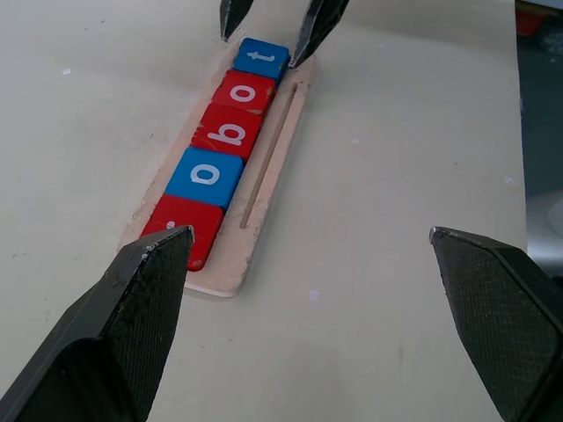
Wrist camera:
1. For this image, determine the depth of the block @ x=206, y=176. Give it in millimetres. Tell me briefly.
Depth: 179 mm.
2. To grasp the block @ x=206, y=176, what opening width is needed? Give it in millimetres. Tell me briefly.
About 33 mm across.
